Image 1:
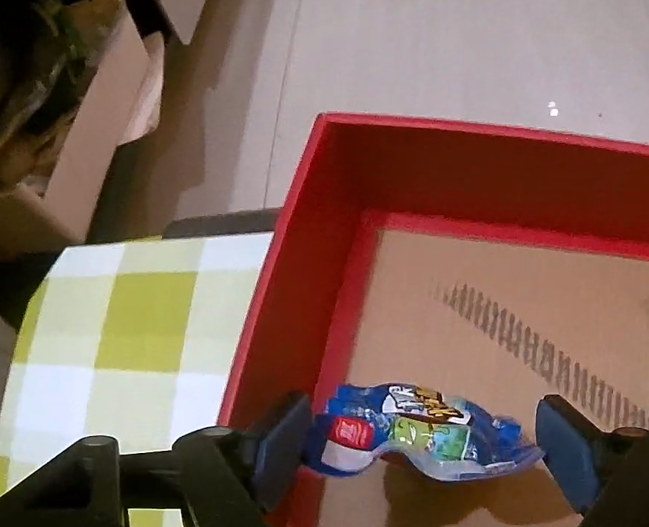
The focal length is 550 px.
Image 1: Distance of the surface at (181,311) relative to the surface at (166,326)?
0.4 in.
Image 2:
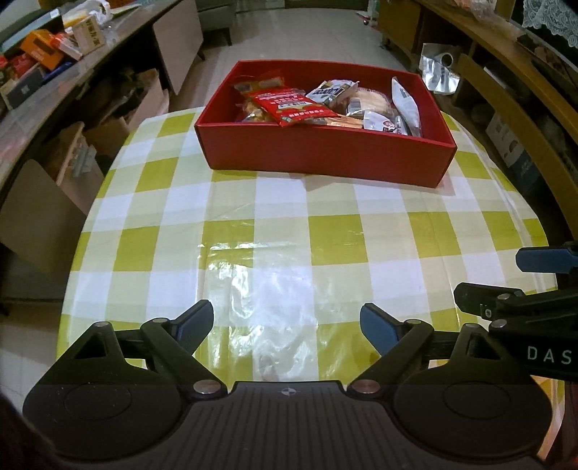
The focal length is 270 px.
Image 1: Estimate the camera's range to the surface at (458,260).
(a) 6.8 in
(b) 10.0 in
(b) 10.0 in
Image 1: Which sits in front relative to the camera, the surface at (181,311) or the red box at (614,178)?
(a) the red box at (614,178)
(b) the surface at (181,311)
(a) the red box at (614,178)
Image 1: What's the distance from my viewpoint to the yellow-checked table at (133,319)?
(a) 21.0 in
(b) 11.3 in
(b) 11.3 in
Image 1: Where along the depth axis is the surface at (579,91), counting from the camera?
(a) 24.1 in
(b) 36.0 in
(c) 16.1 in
(a) 24.1 in
